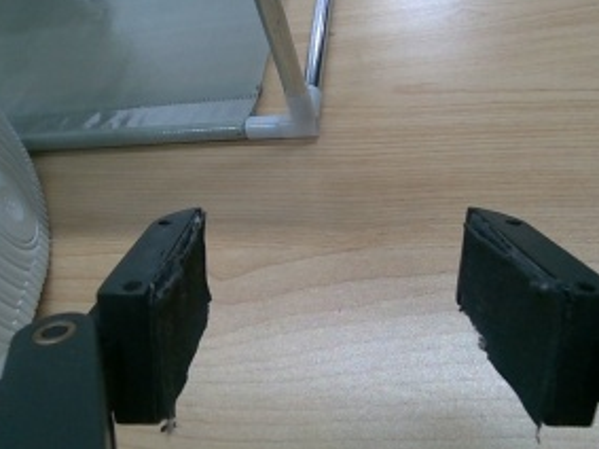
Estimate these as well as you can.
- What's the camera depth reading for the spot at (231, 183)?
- Maybe 22.1 centimetres.
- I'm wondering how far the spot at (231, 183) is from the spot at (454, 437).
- About 14.0 centimetres apart.
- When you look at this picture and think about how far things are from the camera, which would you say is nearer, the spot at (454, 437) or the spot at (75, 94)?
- That would be the spot at (454, 437).
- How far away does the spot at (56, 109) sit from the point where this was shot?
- Approximately 28.0 centimetres.
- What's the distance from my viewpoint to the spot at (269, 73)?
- Roughly 25.9 centimetres.
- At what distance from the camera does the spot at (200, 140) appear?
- 24.1 centimetres from the camera.
